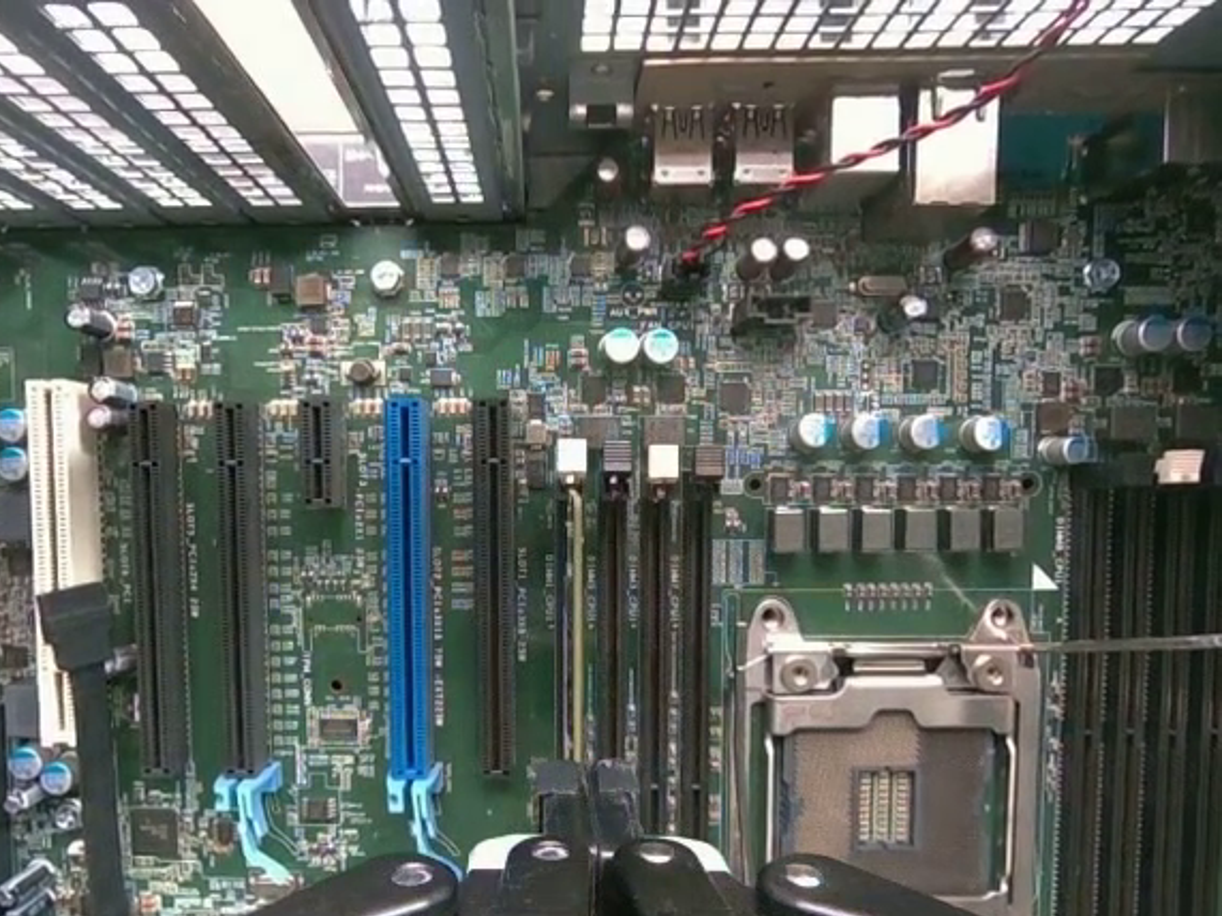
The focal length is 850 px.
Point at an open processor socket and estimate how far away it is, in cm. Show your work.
Position in the image: (882, 780)
Endpoints: (748, 763), (1039, 766)
Size in pixels = sqrt((1039 - 748)**2 + (766 - 763)**2) = 291 px
Actual size ~ 7.3 cm
Depth = focal length * actual size / size in pixels = 850 * 7.3 / 291 = 21.3 cm
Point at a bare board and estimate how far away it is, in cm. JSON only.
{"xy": [347, 640], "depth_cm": 21.0}
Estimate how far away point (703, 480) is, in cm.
19.0
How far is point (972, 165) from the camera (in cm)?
17.2
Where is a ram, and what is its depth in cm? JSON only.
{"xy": [574, 621], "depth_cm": 20.6}
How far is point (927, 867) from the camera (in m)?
0.21
